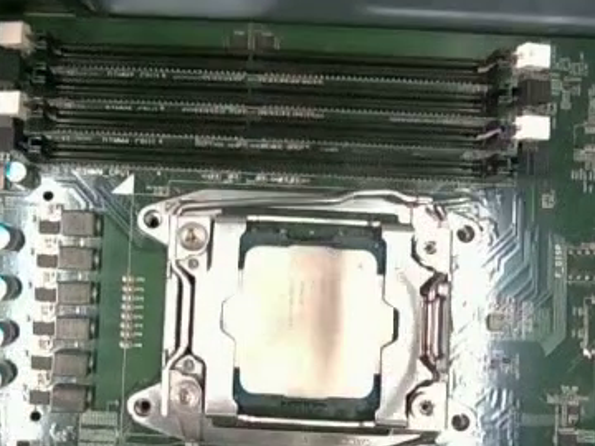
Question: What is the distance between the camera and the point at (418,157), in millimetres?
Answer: Estimated at 205 millimetres.

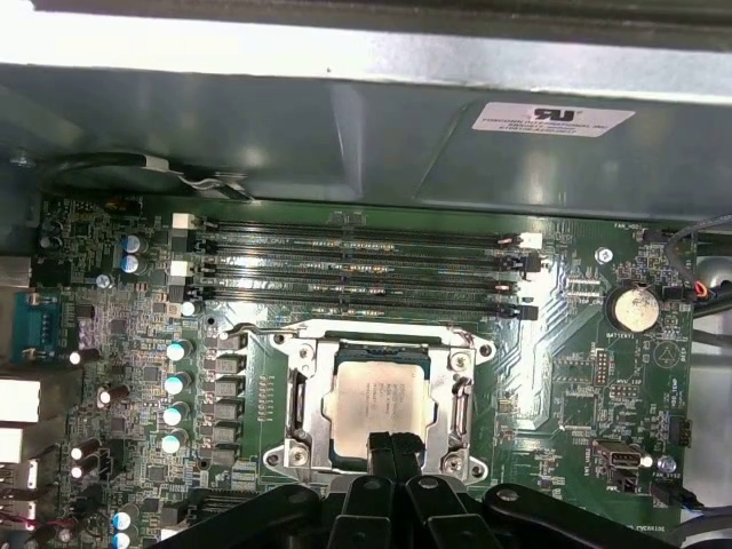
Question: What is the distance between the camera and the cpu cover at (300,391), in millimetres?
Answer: Estimated at 203 millimetres.

